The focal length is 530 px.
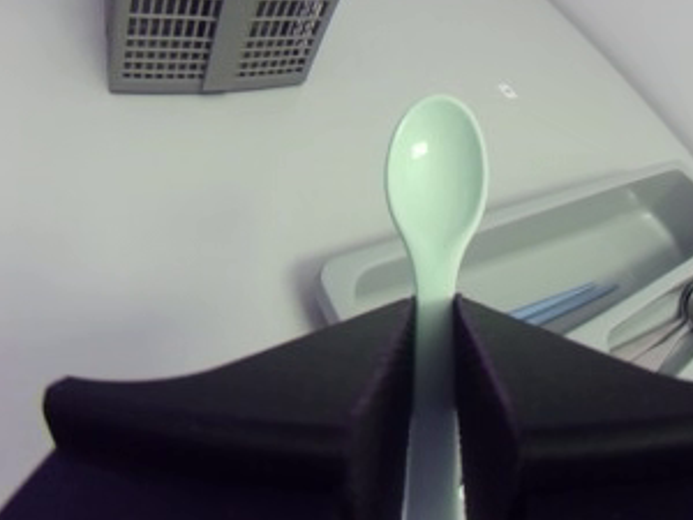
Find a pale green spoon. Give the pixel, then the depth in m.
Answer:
[437, 169], 0.116 m

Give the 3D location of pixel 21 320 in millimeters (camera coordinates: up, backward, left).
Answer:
(-34, -215, 155)

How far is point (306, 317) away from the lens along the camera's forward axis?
270 millimetres

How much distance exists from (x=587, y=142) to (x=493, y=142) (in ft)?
0.42

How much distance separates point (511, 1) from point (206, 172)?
0.51 m

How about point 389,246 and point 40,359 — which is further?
point 389,246

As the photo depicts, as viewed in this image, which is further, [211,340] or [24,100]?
[24,100]

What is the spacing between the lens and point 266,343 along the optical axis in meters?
0.26

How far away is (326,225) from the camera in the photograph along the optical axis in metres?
0.31

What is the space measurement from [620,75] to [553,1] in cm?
16.9

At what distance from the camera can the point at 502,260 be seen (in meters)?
0.33

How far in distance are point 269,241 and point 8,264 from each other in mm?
144

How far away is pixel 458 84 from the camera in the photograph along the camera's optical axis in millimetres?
437

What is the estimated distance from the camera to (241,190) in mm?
299

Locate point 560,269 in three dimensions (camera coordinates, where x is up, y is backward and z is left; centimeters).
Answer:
(-0.9, -34.7, -14.8)

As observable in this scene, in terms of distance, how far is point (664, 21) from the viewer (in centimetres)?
53.2

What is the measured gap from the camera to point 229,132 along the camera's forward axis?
12.57 inches
